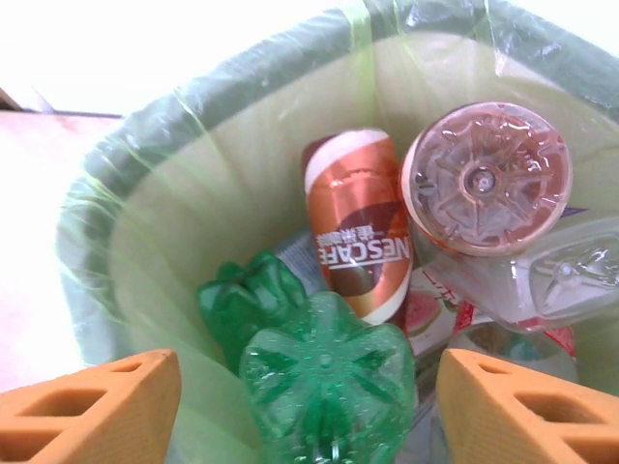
Relative to the gripper's fingertips, the bin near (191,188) is positioned 63 millimetres left, 2 millimetres up and 119 millimetres forward.
With respect to the fingers, the bottle near (486,183) is located on the right.
In the wrist camera image, the vertical offset of the bottle near (486,183) from the gripper's pointing line is 24 millimetres up.
In the pointing direction, the distance still to close between the jaws and the bottle near (486,183) is 67 millimetres.
